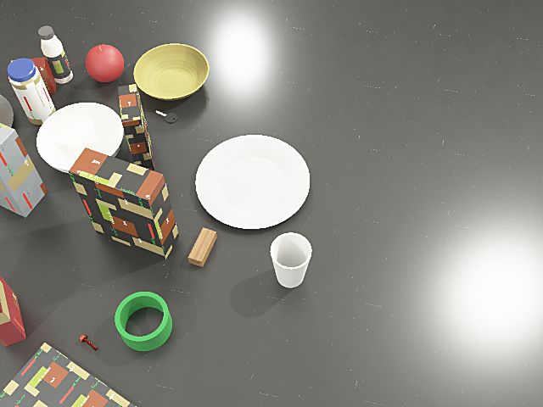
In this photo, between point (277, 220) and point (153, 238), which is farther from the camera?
point (277, 220)

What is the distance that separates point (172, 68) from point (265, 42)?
231 millimetres

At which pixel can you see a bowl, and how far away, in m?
[79, 134], 1.419 m

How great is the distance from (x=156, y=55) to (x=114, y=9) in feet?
0.743

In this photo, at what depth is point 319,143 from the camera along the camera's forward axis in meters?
1.407

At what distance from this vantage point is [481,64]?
1527 mm

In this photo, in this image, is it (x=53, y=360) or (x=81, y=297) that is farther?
(x=81, y=297)

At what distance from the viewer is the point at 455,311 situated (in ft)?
3.925

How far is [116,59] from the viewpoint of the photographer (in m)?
1.461

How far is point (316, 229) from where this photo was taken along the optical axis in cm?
129.3

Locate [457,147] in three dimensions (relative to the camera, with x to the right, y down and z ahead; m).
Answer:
(0.394, -0.118, 1.397)

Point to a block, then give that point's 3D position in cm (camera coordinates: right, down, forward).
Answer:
(202, 247), at (-13.1, 8.3, 124.8)

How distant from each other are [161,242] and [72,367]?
10.36 inches

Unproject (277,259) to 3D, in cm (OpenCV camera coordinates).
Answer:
(1.2, 10.4, 121.3)

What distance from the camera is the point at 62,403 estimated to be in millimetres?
1097

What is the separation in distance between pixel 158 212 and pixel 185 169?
0.245 metres

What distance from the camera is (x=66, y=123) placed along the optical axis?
1.408 meters

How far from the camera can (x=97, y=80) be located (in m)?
1.491

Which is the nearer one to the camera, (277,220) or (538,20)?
(277,220)
